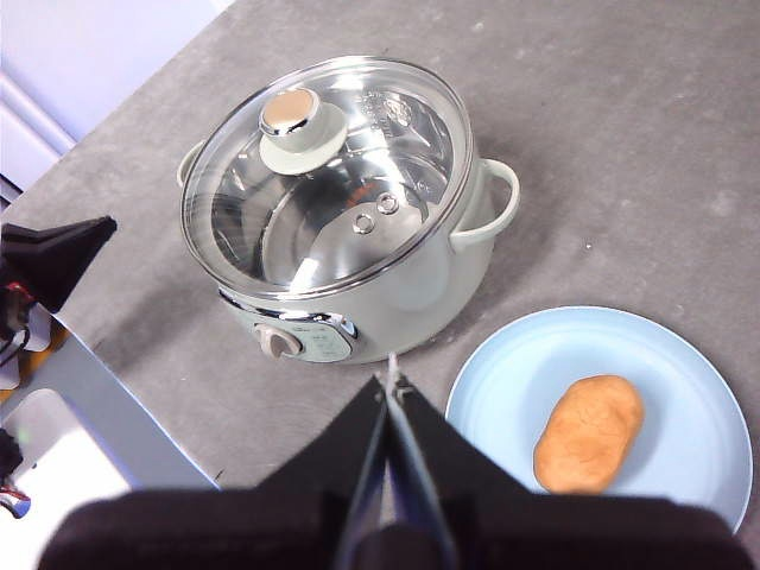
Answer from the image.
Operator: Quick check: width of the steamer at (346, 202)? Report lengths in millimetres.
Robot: I'd estimate 226 millimetres.
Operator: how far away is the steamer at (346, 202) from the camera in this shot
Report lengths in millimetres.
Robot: Depth: 527 millimetres.
